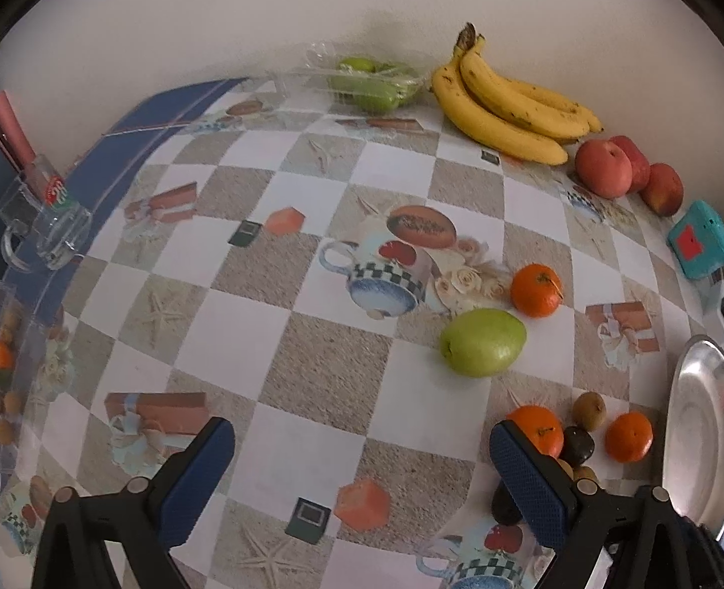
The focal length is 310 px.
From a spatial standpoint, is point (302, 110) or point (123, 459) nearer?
point (123, 459)

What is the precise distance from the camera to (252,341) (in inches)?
7.24

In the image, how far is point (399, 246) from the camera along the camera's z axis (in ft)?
0.720

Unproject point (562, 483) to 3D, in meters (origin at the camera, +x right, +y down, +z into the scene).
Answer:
(0.056, 0.050, 0.059)

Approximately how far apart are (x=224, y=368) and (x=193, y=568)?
13.7 cm

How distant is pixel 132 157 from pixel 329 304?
36.5 centimetres

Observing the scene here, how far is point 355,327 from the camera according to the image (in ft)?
0.623

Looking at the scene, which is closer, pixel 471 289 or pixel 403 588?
pixel 403 588

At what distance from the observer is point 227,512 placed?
5.17 inches

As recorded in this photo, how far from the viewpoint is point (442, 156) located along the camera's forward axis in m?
0.271

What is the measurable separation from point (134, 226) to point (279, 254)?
0.545ft

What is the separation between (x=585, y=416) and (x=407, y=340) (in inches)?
5.03

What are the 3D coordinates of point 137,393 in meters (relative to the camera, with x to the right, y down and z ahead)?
(-0.156, 0.063, 0.162)

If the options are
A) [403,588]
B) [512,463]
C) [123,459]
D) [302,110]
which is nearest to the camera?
[512,463]

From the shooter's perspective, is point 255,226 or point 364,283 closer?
point 364,283

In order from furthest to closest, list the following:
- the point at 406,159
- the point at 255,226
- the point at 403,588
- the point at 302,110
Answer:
the point at 302,110
the point at 406,159
the point at 255,226
the point at 403,588

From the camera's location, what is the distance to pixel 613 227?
245 mm

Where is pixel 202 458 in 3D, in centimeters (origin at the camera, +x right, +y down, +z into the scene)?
(-4.9, 4.8, 7.5)

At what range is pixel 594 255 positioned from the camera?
22.3cm

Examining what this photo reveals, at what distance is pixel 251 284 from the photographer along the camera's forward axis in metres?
0.203

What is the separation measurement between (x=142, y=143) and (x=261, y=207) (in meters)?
0.286

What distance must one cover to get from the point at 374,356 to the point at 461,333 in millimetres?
54

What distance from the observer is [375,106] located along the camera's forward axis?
0.300m
